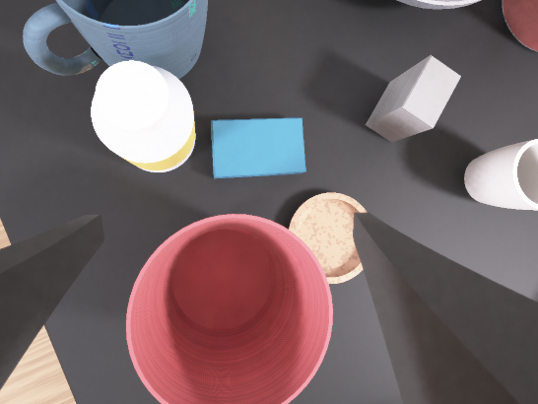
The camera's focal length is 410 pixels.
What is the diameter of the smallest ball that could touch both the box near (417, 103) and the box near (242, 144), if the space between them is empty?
5.2 centimeters
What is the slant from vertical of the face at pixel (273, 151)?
90°
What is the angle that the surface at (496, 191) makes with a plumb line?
3°
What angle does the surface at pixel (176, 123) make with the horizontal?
61°
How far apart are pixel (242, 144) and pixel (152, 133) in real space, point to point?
8.8 centimeters
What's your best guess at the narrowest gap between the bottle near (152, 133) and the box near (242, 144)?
1.1 centimeters
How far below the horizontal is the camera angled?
81°
